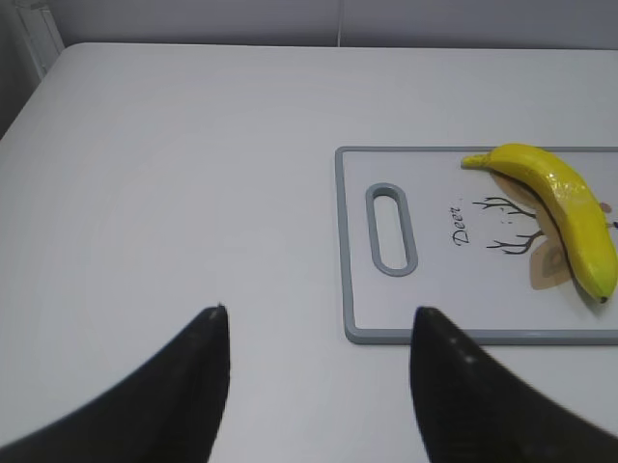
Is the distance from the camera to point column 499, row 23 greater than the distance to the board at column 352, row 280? Yes.
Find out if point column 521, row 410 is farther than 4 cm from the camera Yes.
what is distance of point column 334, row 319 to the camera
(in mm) Around 383 mm.
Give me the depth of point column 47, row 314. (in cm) Around 38.7 cm.
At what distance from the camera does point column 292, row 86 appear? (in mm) Around 603 mm.
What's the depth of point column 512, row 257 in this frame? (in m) Around 0.416 m.
